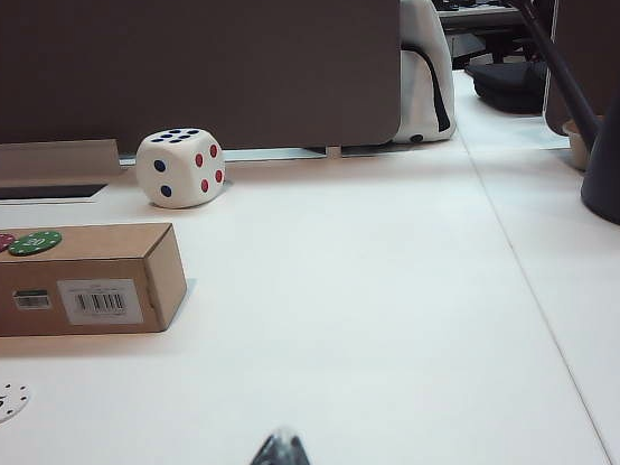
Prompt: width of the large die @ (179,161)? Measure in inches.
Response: 4.3in

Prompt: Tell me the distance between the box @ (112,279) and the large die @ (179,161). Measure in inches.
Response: 9.8in

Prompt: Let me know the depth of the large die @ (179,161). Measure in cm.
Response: 60.6cm

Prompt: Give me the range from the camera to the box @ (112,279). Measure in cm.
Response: 38.8cm

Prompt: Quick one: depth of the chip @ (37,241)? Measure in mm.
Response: 411mm

